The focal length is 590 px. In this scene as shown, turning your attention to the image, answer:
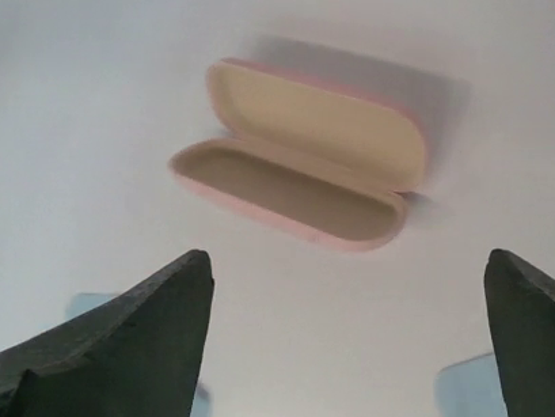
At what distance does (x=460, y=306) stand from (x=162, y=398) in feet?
0.807

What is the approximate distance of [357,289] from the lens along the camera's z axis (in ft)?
1.171

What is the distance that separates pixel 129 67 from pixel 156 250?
0.155 meters

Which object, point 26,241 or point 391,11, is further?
point 26,241

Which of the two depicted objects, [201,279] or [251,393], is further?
[251,393]

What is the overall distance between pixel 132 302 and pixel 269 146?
0.304 meters

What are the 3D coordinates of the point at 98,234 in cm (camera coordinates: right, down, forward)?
(-13.4, 1.9, 46.8)

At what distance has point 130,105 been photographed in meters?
0.477

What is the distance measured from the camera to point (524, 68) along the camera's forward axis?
32.9 centimetres

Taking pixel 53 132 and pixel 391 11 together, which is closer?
pixel 391 11

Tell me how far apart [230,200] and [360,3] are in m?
0.163

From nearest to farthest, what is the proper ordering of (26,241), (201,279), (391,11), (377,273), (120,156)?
(201,279)
(377,273)
(391,11)
(120,156)
(26,241)

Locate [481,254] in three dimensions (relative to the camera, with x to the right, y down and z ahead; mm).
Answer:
(117, 26, 323)

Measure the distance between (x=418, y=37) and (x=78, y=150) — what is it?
0.289 metres

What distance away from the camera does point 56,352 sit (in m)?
0.088

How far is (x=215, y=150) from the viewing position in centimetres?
41.0

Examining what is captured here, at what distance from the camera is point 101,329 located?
0.318ft

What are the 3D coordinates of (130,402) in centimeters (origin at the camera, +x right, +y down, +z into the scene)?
(-2.3, 3.1, 9.9)

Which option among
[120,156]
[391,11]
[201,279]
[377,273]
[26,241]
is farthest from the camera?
[26,241]

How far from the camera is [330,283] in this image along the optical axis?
14.41 inches

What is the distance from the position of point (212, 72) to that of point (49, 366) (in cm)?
32.7

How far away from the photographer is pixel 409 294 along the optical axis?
0.340 m

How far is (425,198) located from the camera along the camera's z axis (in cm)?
34.5
